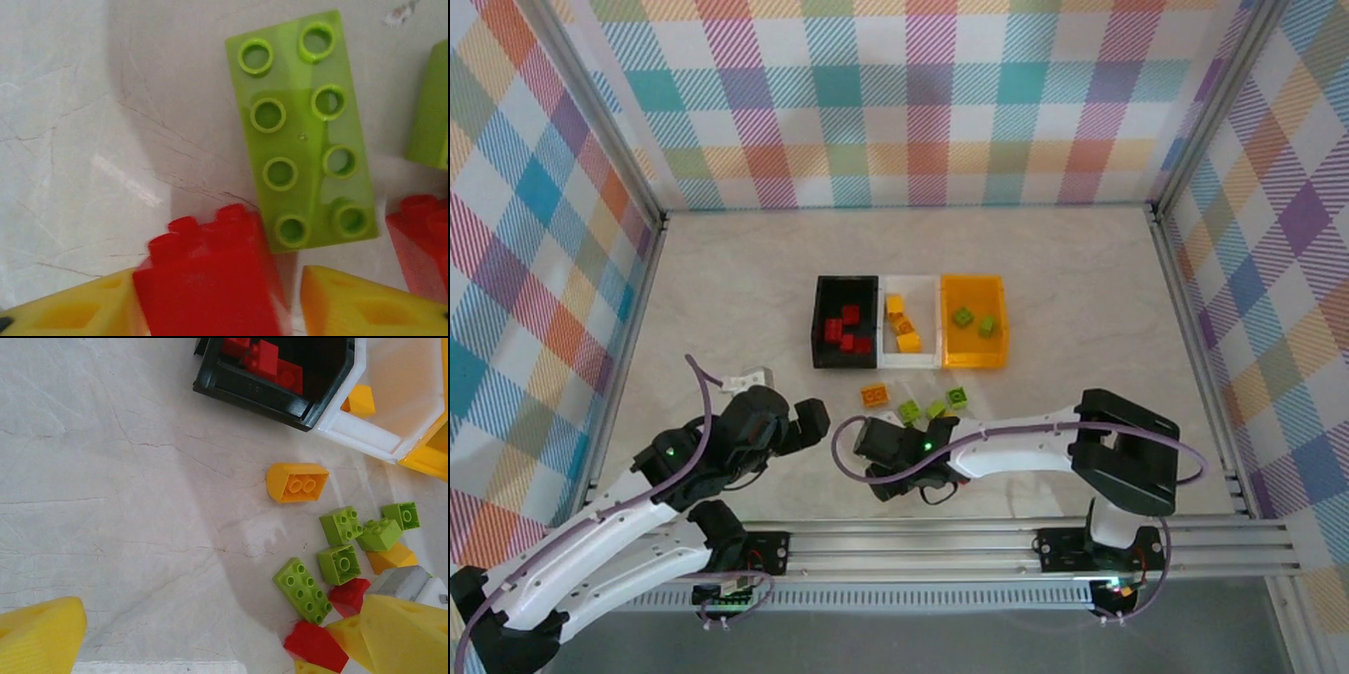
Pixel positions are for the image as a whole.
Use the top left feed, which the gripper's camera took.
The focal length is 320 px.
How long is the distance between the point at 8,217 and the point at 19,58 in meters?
0.057

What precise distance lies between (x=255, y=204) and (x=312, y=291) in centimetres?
3.0

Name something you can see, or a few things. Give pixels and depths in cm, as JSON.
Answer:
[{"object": "red brick", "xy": [204, 259], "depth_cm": 7.8}]

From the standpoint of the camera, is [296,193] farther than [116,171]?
No

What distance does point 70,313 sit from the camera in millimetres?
71

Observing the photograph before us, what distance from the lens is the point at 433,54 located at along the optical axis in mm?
84

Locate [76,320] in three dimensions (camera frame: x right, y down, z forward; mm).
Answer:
(-34, 35, 71)

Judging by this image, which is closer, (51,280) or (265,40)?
(265,40)

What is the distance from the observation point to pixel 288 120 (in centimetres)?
8.4

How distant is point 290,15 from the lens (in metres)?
0.092

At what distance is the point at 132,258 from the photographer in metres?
0.109

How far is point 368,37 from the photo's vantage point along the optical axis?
9.0 centimetres

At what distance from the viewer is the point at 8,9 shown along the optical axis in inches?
4.11

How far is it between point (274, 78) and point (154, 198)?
0.055 meters

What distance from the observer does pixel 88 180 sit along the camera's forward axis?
0.354 ft

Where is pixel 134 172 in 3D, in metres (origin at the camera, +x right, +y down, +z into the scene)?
(-0.030, 0.001, 0.105)

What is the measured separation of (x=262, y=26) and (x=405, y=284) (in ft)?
0.295
